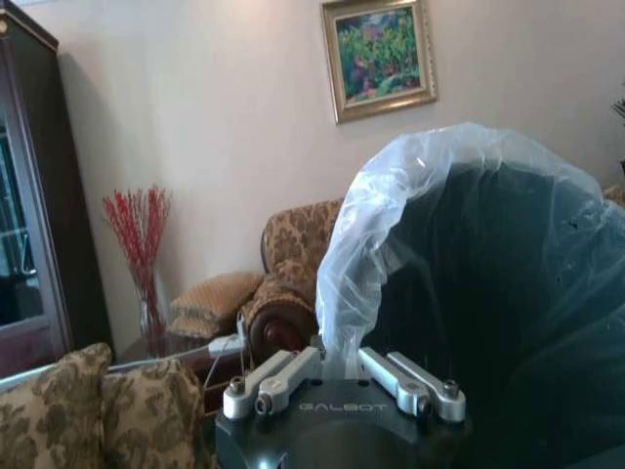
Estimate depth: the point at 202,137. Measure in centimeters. 230.7 centimeters
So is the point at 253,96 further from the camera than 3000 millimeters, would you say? no
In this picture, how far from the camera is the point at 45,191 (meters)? 1.821 meters
